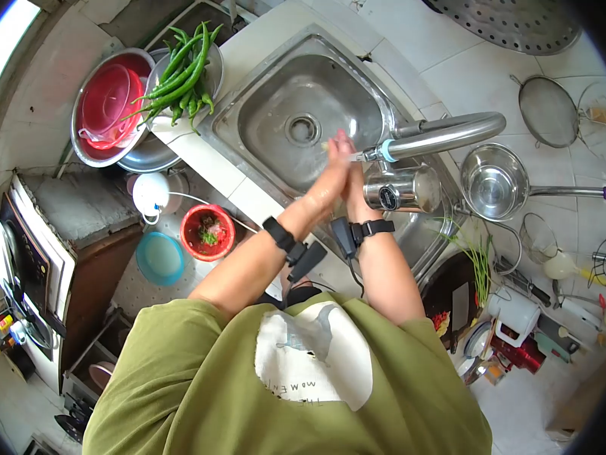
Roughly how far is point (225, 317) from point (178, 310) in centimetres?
6.3

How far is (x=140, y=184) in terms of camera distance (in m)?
0.859

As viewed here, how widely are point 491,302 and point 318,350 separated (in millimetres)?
1027

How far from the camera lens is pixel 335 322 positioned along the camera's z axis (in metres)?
0.302

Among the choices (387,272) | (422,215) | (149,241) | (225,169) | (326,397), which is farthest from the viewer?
(149,241)

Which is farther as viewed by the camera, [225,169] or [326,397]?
[225,169]

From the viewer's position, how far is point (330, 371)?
0.700ft

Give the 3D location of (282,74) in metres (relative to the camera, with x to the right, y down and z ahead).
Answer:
(-0.049, -0.403, 0.519)

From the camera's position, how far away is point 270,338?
0.233 m

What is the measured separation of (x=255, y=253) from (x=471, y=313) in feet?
2.769

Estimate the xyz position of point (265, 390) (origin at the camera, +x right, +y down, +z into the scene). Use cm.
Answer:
(-3.1, 14.2, 16.4)

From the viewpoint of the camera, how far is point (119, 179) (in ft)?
3.485

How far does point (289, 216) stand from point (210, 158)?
241 millimetres

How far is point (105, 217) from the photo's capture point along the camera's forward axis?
762 millimetres

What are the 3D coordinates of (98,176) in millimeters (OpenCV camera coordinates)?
(-1108, -282, 881)

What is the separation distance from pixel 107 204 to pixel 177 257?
497 mm

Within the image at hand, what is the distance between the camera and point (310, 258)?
346 millimetres

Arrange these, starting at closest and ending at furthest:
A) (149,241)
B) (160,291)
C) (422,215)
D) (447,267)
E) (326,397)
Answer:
(326,397)
(447,267)
(422,215)
(149,241)
(160,291)

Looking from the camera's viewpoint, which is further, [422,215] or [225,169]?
[422,215]

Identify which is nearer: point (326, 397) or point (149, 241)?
point (326, 397)

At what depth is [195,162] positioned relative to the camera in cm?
45.3

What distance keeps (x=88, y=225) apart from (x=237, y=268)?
835mm

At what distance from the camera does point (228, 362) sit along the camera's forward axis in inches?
7.20
